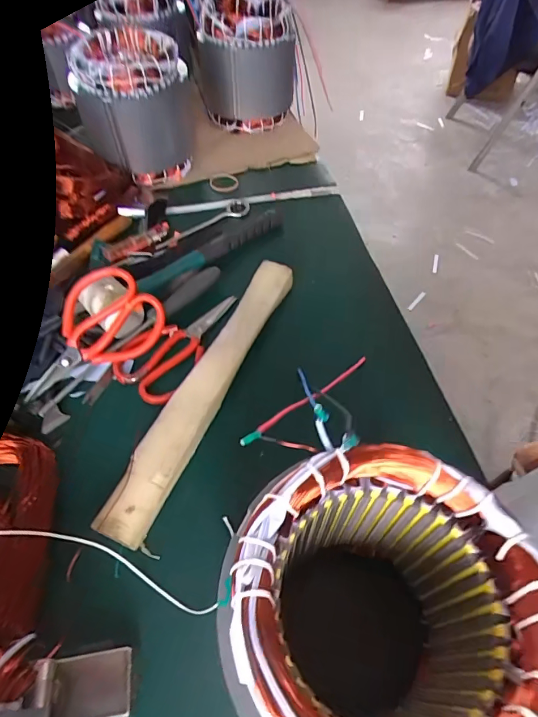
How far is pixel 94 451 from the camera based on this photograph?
409mm

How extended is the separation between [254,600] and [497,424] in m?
1.22

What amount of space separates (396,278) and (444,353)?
1.029 ft

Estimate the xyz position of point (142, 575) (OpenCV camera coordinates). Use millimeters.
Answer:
(-100, 173, 344)

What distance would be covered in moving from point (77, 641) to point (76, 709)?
4.3cm

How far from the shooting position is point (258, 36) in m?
0.62

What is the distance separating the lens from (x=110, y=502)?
35.9 centimetres

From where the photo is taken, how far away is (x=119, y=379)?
450 millimetres

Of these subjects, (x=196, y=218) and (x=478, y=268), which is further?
(x=478, y=268)

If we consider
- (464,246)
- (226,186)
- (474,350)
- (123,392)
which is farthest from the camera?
(464,246)

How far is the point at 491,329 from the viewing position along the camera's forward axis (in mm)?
1524

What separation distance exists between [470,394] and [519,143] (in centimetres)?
162.1

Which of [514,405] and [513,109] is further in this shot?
[513,109]

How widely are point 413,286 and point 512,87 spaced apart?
1344 millimetres

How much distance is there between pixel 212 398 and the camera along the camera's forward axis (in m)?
0.41

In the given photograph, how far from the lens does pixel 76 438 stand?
0.42m

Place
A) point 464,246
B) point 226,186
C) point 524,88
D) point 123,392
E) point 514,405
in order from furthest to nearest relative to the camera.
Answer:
point 524,88, point 464,246, point 514,405, point 226,186, point 123,392

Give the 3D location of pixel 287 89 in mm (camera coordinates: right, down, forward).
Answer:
(31, -454, 728)

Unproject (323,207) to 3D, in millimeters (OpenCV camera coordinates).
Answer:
(77, -215, 611)

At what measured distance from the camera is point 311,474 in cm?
21.1

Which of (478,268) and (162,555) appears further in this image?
(478,268)

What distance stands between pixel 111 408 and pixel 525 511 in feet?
1.45

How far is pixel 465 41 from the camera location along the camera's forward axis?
2.09 metres
